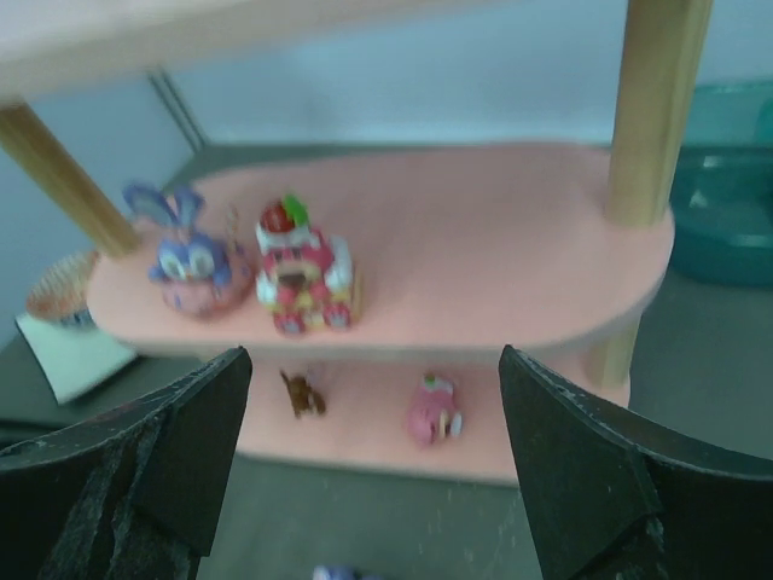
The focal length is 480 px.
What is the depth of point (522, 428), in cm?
12.5
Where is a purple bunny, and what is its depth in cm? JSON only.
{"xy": [191, 256], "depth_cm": 25.9}
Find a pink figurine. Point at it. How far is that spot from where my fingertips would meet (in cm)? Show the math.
Where the fingertips would meet: pixel (374, 358), depth ≈ 14.9 cm
Pink figurine: pixel (433, 419), depth ≈ 35.5 cm
Ahead = object depth - fingertip depth = 35.5 - 14.9 = 20.6 cm
Right of the fingertips ≈ 3.9 cm
Down from the fingertips ≈ 7.4 cm
Distance = √(ahead² + right² + down²) = √(20.6² + 3.9² + 7.4²) = 22.2 cm
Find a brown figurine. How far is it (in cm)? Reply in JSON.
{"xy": [307, 401], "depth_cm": 40.6}
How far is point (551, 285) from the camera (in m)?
0.243
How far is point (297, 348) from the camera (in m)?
0.263
